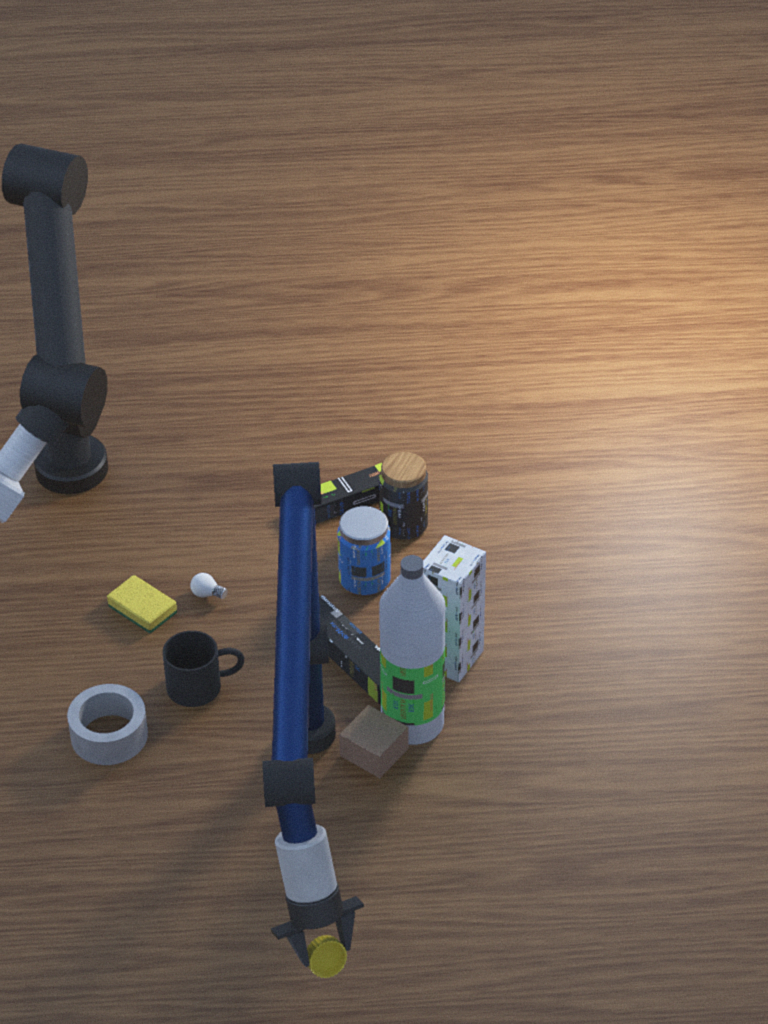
Operator: For this image, is the camera closer to the bulb @ column 207, row 586 or not, when compared with pixel column 280, row 539?
A) Yes
B) No
Robot: B
Operator: i need the depth for the bottle @ column 413, row 652
A) 1.05 metres
B) 3.13 metres
C) 1.81 metres
Robot: B
Operator: Between the jar @ column 404, row 494 and the bulb @ column 207, row 586, what's the distance?
A) 0.32 metres
B) 0.18 metres
C) 0.11 metres
D) 0.06 metres
Robot: A
Operator: How much is the distance from the sponge @ column 142, row 604 to the bottle @ column 413, row 652?
A) 0.35 metres
B) 0.25 metres
C) 0.17 metres
D) 0.49 metres
Robot: D
Operator: Tell me how far it is between pixel column 280, row 691 and pixel column 433, row 702.
A) 0.45 metres
B) 0.23 metres
C) 0.11 metres
Robot: A
Operator: How far back from the lens is the jar @ column 404, row 494?
A) 3.48 metres
B) 1.10 metres
C) 1.95 metres
Robot: A
Operator: What depth does the camera see the sponge @ column 142, row 604 at?
A) 29.67 metres
B) 3.43 metres
C) 7.04 metres
D) 14.45 metres
Robot: B
Operator: Taking 1.8 metres as the threshold, is pixel column 280, row 691 beyond it from the camera?
A) No
B) Yes
Robot: B
